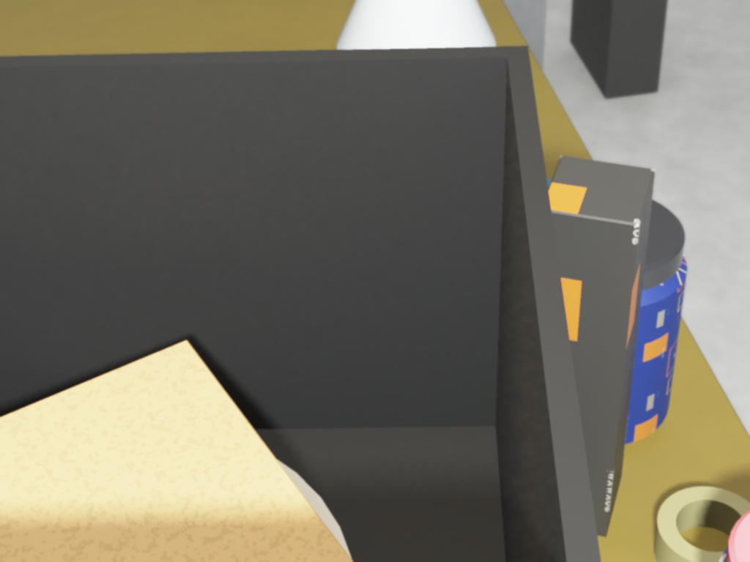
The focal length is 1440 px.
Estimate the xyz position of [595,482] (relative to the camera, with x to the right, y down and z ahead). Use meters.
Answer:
(0.102, 0.093, 0.667)

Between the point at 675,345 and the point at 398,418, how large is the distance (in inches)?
5.71

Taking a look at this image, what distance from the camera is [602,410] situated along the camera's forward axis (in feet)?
2.10

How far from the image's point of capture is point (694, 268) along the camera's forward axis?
188.9 cm

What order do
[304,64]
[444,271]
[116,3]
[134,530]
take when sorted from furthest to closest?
[116,3] > [444,271] > [304,64] > [134,530]

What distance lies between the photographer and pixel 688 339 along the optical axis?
79.8 cm

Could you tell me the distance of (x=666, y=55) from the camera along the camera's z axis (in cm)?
231.9

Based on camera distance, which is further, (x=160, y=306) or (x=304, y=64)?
(x=160, y=306)

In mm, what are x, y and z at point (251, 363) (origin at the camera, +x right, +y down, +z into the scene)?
(-62, 41, 720)

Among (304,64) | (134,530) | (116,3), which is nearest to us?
(134,530)

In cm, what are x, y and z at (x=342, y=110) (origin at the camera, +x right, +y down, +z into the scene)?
(-1.4, -7.4, 62.7)

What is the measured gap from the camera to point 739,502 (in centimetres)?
67.8

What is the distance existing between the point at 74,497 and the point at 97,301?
13.7 centimetres

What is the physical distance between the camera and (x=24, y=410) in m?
0.62

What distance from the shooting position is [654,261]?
0.67m

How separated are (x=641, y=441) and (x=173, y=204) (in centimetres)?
26.8

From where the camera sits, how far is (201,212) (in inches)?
26.07

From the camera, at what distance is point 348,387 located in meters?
0.73

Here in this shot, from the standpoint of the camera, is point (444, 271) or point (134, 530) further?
point (444, 271)

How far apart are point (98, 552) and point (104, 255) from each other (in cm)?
16.6

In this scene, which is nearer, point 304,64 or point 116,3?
point 304,64

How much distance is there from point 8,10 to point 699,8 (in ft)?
5.18

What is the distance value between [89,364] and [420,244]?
0.18 metres
